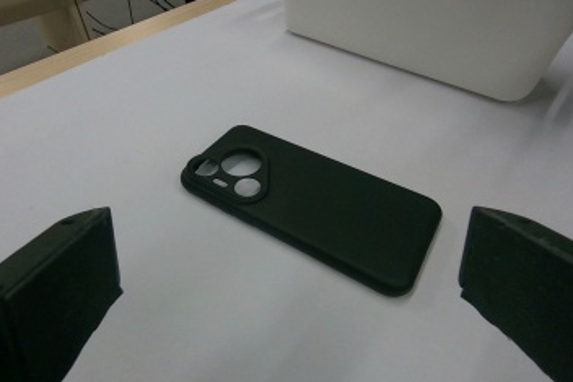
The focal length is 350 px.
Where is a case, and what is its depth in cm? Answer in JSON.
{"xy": [313, 207], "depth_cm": 22.9}
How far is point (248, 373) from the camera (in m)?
0.17
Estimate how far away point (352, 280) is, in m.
0.20
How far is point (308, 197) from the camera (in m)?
0.23
